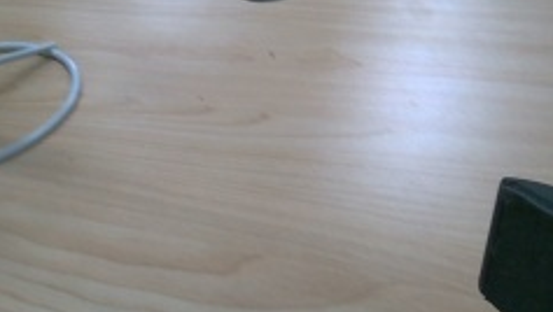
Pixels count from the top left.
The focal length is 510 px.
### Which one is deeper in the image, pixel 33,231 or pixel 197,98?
Pixel 197,98.

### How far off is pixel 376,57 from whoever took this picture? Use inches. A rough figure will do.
Approx. 13 inches.

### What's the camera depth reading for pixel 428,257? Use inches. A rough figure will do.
Approx. 9 inches.

